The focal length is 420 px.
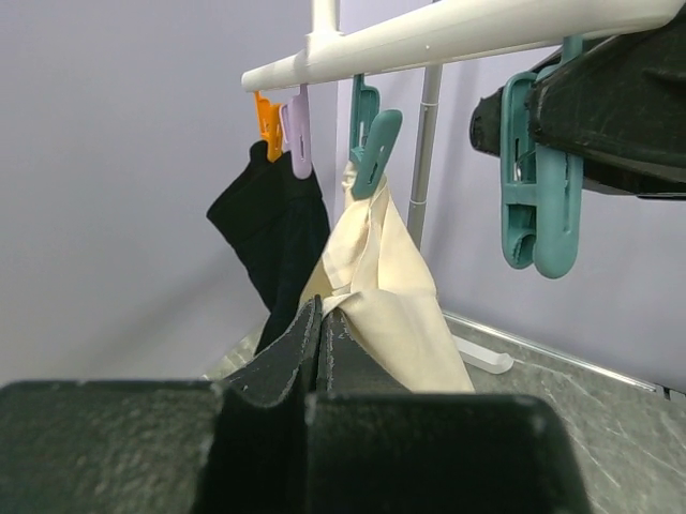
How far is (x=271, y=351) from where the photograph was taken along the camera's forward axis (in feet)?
0.317

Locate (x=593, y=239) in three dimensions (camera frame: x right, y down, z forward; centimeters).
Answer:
(38.5, -3.1, 63.6)

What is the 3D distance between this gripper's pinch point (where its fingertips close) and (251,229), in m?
0.236

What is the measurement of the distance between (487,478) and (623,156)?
0.115m

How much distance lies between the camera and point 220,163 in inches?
22.06

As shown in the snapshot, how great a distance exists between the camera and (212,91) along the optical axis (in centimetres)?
51.3

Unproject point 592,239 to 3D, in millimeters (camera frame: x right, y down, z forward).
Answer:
(384, -31, 637)

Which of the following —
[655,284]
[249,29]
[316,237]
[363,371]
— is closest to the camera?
[363,371]

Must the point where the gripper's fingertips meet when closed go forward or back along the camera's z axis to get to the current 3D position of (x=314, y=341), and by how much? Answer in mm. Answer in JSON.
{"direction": "back", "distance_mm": 44}

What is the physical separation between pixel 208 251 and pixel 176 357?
15.7 centimetres

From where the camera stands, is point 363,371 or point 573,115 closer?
point 363,371

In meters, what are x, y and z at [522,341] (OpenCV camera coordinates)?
(0.318, 0.143, 0.734)

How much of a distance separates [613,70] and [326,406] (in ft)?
0.395

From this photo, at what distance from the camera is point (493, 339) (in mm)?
732

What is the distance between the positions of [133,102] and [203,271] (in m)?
0.242

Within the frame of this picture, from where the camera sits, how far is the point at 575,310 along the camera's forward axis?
27.73 inches

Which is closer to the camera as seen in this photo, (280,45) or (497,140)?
(497,140)

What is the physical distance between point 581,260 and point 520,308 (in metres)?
0.142

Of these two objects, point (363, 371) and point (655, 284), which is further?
point (655, 284)

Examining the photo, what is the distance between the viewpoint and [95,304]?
45.5 centimetres

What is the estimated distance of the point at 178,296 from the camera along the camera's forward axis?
56.3cm

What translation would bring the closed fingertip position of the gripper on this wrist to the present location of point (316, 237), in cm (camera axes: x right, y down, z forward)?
(-1.4, -3.6, 19.7)

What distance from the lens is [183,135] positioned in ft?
1.628

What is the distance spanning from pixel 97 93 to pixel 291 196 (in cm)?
22.8

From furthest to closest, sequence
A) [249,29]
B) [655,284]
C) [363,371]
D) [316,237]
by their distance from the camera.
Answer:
[655,284]
[249,29]
[316,237]
[363,371]

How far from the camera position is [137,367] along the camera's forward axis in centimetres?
53.3

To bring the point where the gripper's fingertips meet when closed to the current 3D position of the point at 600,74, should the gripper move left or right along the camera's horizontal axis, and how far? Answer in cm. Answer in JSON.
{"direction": "right", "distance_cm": 7.3}
